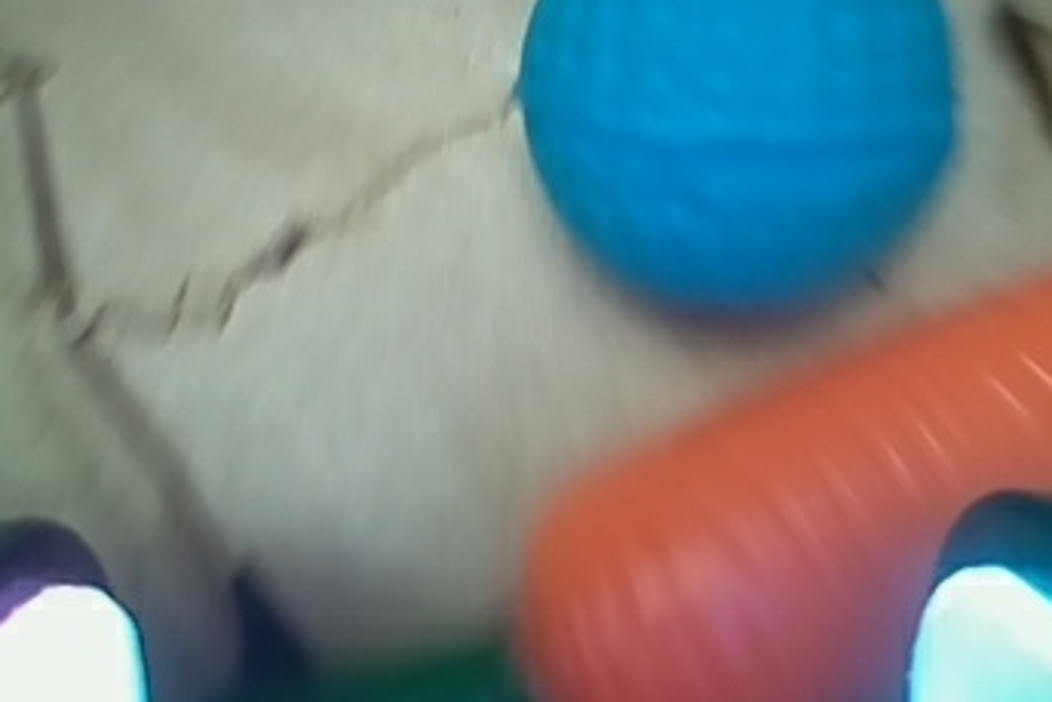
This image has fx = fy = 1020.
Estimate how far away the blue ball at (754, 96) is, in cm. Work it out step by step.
Actual size: about 4.0 cm
Edge pixels: (519, 96), (955, 96)
Size in the image = 955 - 519 = 436 px
Distance = focal length * actual size / size in the image = 1020 * 4.0 / 436 = 9.4 cm
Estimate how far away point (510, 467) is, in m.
0.109
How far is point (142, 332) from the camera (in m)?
0.114
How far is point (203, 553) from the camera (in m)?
0.109
